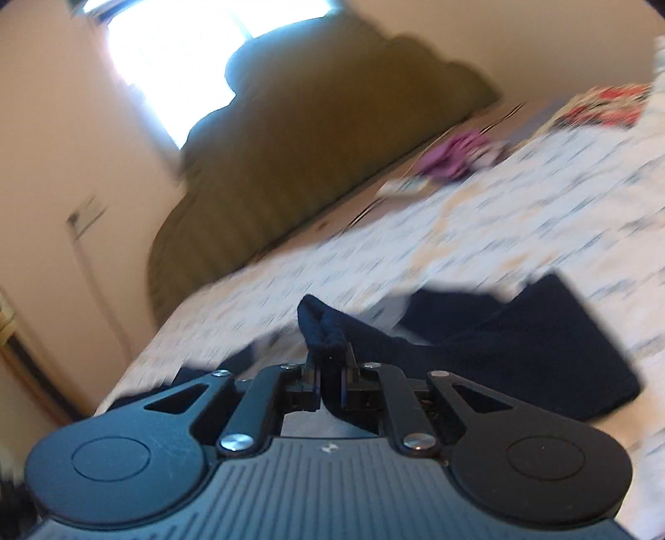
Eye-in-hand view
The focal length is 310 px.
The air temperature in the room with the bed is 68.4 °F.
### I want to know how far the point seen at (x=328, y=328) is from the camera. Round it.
About 6 in.

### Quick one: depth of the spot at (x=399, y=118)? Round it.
Looks like 48 in.

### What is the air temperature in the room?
68.4 °F

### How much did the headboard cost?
The photo can't show that

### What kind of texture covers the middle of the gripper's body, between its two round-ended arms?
Parallel ridges

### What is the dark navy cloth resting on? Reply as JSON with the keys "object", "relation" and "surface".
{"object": "dark navy cloth", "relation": "on", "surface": "bed"}

